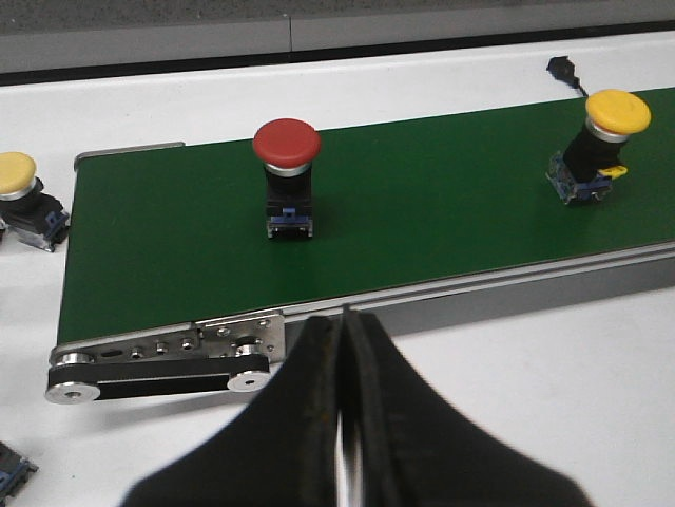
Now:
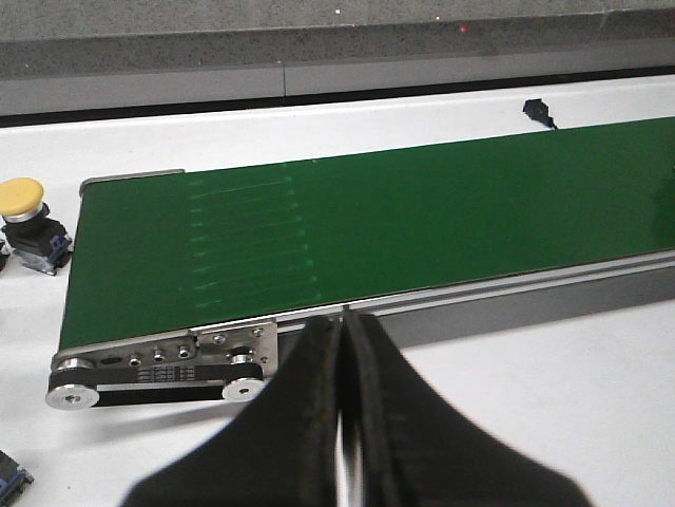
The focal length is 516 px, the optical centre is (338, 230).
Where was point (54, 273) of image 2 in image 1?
[52, 249]
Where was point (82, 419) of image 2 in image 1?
[86, 407]
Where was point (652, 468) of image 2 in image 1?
[664, 462]
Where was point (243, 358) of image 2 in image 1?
[249, 349]
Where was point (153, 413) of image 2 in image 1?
[159, 401]
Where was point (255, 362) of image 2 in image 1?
[261, 353]
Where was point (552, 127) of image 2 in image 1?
[577, 88]
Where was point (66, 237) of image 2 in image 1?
[63, 212]
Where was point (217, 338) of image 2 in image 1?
[222, 330]
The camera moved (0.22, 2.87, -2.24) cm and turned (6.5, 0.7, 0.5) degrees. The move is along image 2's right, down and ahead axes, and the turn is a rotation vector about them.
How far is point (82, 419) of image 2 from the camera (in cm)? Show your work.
Match in image 1: (86, 407)
Lens distortion: small
Corrected for the turn = (86, 407) rotated by (-6.5, -0.7, -0.5) degrees = (68, 479)
Parallax in y = 479 - 419 = 60 px
Pixels from centre = 479 - 230 = 249 px
Depth = (focal length · move down - pixels from centre · move ahead) / parallax = (516 · 2.87 - 249 · (-2.24)) / 60 = (1480.92 - (-557.76)) / 60 = 2038.68 / 60 = 34.0 cm
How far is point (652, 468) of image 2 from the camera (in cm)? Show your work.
Match in image 1: (664, 462)
Lens distortion: small
Corrected for the turn = (664, 462) rotated by (-6.5, -0.7, -0.5) degrees = (677, 531)
Parallax in y = 531 - 468 = 63 px
Pixels from centre = 531 - 230 = 301 px
Depth = (focal length · move down - pixels from centre · move ahead) / parallax = (516 · 2.87 - 301 · (-2.24)) / 63 = (1480.92 - (-674.24)) / 63 = 2155.16 / 63 = 34.2 cm
